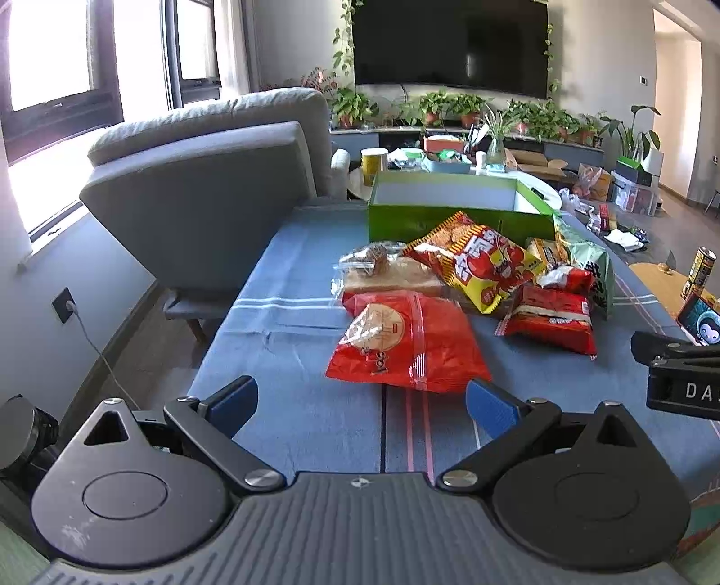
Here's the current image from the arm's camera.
The spot at pixel column 557, row 252 vs the spot at pixel column 367, row 126: is the first one farther from the camera? (Y/N) -> N
how far is it the spot at pixel column 384, row 81 to the spot at pixel column 568, row 347 -> 248.8 cm
Does the spot at pixel column 300, row 456 or the spot at pixel column 568, row 347 sit farther from the camera? -> the spot at pixel column 568, row 347
What's the z-distance of the spot at pixel column 384, row 81 from the camera? -> 212.3 cm
Along the viewing direction, how far away is the spot at pixel column 376, row 145? -> 227.0 cm
Can you tell how far the spot at pixel column 460, row 372 is from the camera? -> 25.4 cm
Give me the direct distance from the spot at pixel column 376, row 145 to the spot at pixel column 460, row 372. -> 233.9 cm
